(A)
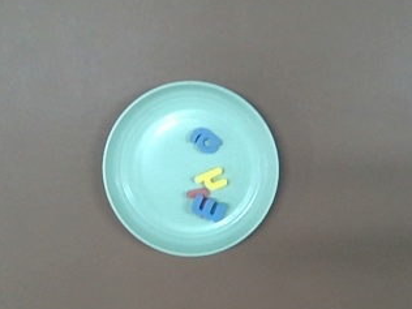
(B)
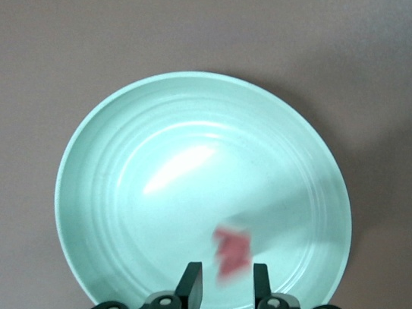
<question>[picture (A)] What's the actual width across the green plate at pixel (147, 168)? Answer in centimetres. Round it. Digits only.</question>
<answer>20</answer>
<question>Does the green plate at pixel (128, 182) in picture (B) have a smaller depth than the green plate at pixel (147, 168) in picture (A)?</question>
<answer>Yes</answer>
